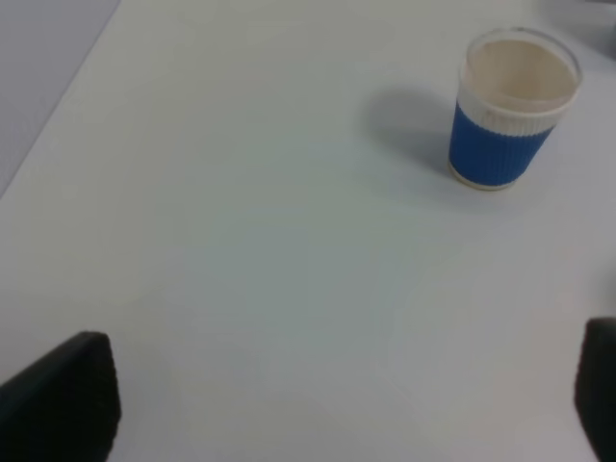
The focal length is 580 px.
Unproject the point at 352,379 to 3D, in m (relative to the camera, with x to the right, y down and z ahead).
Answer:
(0.023, 0.085, 0.344)

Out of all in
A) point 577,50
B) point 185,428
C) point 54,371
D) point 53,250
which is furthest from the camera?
point 577,50

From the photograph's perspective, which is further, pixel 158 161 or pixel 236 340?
pixel 158 161

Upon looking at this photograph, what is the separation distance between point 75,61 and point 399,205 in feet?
0.985

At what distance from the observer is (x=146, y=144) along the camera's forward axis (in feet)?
1.492

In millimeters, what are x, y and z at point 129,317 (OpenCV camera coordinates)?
(-114, 51, 364)

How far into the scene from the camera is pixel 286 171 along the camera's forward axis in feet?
1.440

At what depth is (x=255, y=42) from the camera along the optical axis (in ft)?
1.697

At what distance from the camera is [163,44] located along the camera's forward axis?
20.45 inches

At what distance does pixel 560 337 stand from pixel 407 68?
253mm

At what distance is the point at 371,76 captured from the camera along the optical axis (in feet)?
1.612

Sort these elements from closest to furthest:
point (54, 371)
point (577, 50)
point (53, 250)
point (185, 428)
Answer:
1. point (54, 371)
2. point (185, 428)
3. point (53, 250)
4. point (577, 50)

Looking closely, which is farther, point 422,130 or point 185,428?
point 422,130

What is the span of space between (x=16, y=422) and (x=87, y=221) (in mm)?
342

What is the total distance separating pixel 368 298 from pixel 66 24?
33.0cm

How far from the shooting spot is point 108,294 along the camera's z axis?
37.4cm

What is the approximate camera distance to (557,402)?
13.37 inches

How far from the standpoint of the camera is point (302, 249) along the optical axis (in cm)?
40.0

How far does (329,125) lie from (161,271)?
0.580 ft

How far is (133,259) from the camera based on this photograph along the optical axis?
1.283 feet

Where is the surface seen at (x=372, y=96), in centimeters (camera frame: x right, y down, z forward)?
(4.8, -11.3, 47.9)

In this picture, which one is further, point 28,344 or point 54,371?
point 28,344

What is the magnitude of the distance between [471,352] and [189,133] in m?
0.268
